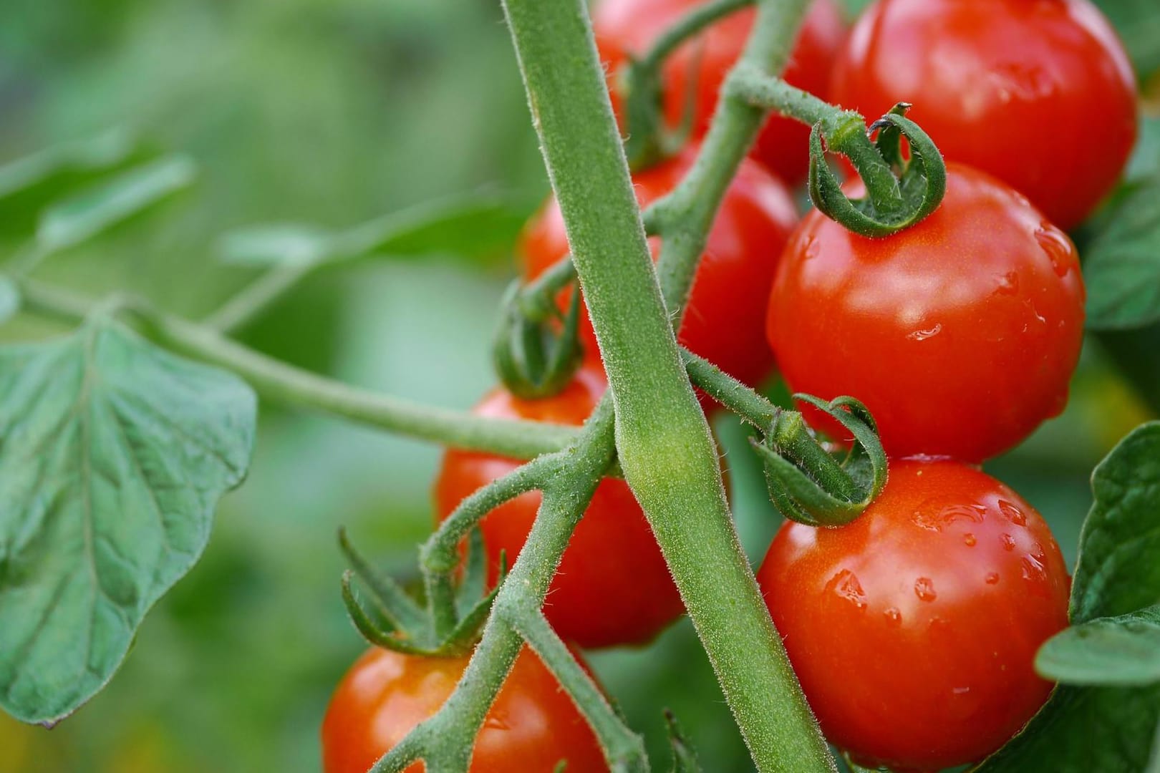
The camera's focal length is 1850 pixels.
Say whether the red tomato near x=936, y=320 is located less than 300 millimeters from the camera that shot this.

Yes.

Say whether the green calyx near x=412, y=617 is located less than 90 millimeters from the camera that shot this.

No.

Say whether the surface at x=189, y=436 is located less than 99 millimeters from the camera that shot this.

No.

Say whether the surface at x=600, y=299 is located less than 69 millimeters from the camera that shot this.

No.

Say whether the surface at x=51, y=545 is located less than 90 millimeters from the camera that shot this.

No.

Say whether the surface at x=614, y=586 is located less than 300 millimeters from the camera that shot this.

Yes.

